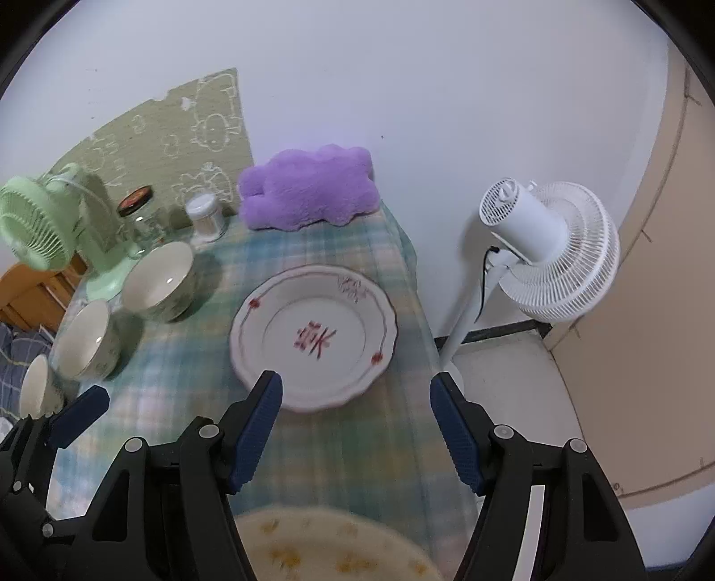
Prompt: Range to the spot at 245,85 in mm? Roughly is fine. Number only.
Response: 302

Prompt: i need the depth for the spot at 174,181
Give it in mm. Roughly is fine. Number only.
Response: 400

Prompt: What's the range from the camera to the spot at 473,455 in mm? Roughly is fine. Number only.
Response: 68

